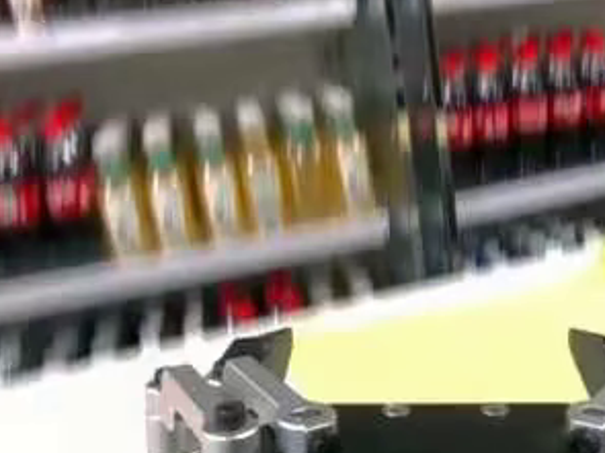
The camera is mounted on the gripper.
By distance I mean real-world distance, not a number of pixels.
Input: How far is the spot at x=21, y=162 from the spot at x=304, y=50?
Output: I get 17.9 inches.
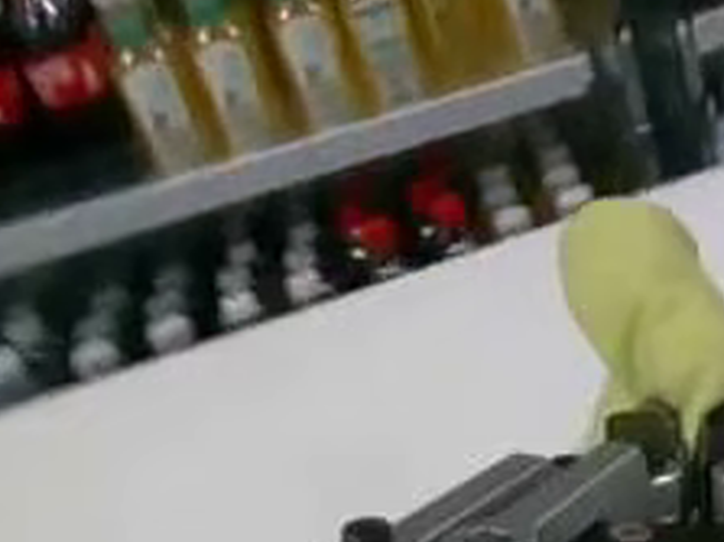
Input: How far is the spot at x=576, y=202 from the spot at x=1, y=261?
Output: I get 21.5 inches.
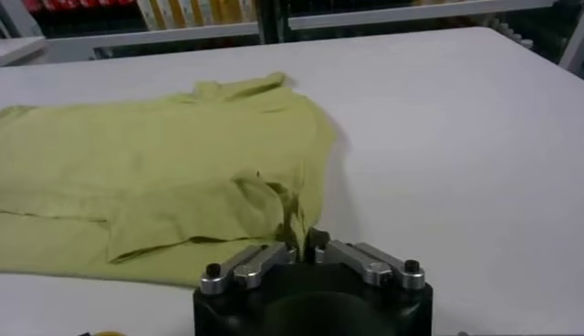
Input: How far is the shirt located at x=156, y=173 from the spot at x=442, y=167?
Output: I get 11.9 inches.
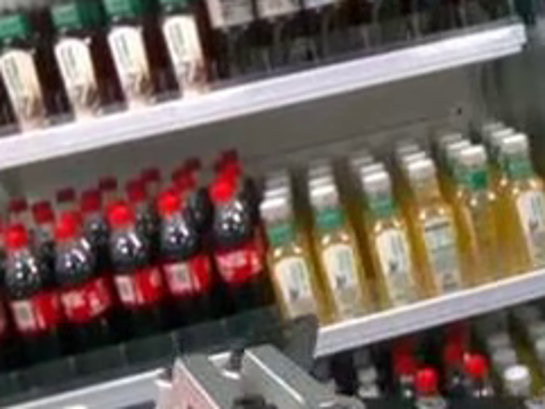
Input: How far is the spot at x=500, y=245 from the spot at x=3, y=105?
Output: I get 28.6 inches.
